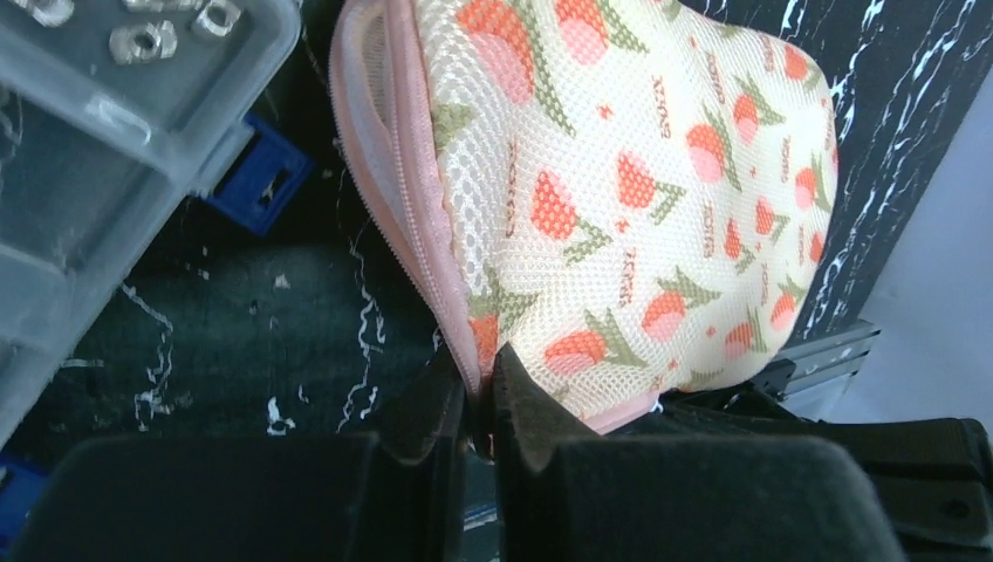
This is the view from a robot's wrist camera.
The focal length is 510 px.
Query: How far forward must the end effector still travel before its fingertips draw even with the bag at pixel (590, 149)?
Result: 5.4 cm
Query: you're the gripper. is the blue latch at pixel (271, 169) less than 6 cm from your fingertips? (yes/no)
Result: no
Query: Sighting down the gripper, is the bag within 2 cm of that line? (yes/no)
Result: no
